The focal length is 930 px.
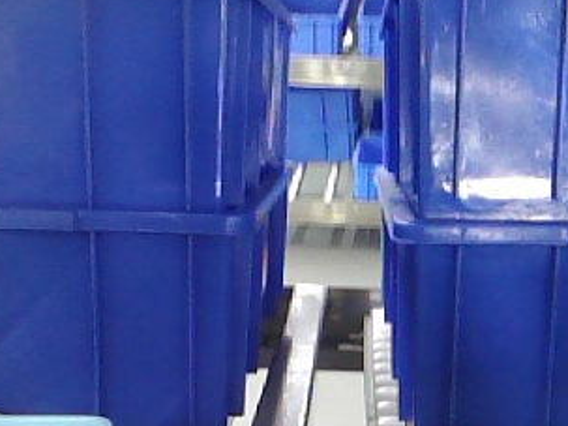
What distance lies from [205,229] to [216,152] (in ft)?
0.173

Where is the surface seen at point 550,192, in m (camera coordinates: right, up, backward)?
(0.184, 0.014, -0.633)

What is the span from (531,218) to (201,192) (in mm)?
227

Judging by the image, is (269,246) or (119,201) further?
(269,246)

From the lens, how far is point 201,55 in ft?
2.025

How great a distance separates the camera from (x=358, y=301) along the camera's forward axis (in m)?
1.032

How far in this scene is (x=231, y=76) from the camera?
0.627m

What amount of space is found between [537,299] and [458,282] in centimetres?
5.6

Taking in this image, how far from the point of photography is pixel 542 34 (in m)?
0.617

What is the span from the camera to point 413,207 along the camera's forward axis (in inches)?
26.36

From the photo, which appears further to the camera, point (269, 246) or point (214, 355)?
point (269, 246)

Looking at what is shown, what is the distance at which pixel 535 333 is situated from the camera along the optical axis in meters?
0.642

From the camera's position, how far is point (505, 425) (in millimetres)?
656

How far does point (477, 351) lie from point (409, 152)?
0.493ft

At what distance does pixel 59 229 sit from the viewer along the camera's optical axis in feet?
2.091

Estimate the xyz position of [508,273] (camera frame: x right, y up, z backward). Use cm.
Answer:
(15.6, -4.2, -63.5)

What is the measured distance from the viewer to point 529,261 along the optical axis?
2.074 ft

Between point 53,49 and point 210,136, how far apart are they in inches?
4.54

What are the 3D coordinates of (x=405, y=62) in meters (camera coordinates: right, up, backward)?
(0.085, 0.104, -0.644)

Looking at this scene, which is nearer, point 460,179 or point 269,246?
point 460,179

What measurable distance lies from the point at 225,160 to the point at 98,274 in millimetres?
118
